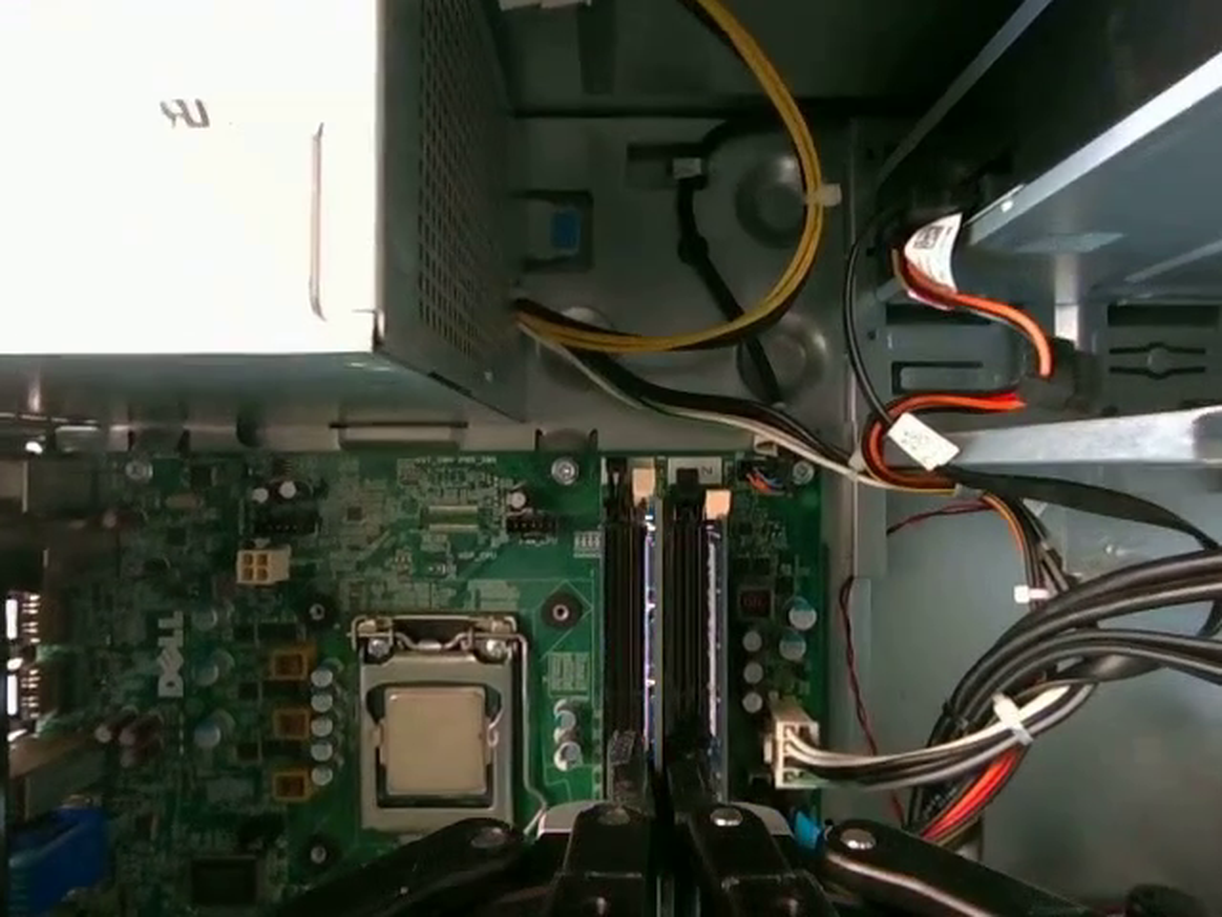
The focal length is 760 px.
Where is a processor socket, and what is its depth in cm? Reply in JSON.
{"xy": [434, 742], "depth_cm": 22.6}
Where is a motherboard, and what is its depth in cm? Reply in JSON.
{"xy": [212, 575], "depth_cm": 23.3}
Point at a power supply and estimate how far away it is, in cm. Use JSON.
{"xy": [193, 172], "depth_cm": 9.1}
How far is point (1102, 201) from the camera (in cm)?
14.5
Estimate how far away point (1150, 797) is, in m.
0.252
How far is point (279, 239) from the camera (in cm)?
9.1
